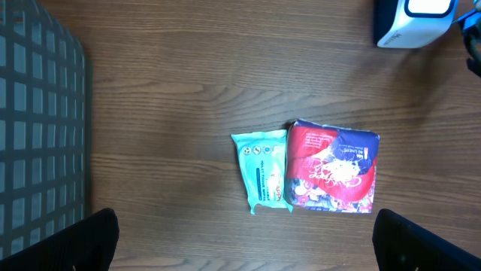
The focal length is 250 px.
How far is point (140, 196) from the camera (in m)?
0.39
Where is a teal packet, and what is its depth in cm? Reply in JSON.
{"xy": [261, 146], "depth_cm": 37.7}
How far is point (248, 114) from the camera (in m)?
0.40
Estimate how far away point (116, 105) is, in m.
0.39
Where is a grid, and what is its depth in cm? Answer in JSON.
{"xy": [42, 56], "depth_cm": 25.8}
